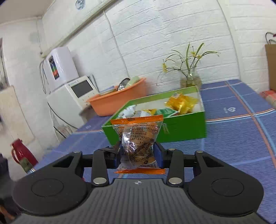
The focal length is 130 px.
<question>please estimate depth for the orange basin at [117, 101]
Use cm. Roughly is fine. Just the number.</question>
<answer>60</answer>
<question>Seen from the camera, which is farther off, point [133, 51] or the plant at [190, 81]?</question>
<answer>point [133, 51]</answer>
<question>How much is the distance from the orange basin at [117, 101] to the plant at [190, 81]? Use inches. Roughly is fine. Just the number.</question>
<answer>14</answer>
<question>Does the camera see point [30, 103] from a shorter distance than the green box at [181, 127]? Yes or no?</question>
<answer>no</answer>
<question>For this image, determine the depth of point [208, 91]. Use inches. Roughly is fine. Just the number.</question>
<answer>21</answer>
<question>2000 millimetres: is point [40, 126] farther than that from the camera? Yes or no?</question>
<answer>no</answer>
